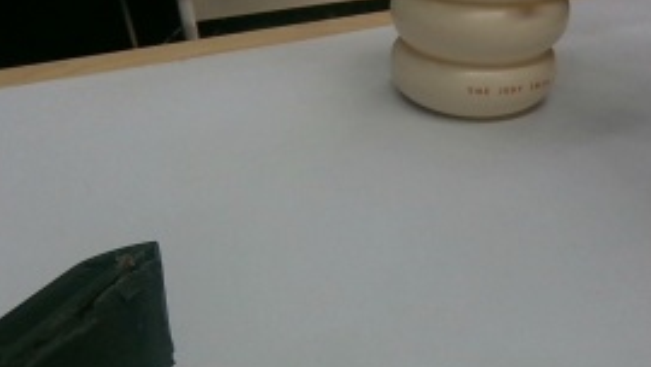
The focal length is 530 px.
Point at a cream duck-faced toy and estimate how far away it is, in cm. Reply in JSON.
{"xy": [478, 6], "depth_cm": 26.8}
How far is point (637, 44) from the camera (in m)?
0.407
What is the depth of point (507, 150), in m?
0.286
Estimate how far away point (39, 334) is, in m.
0.062
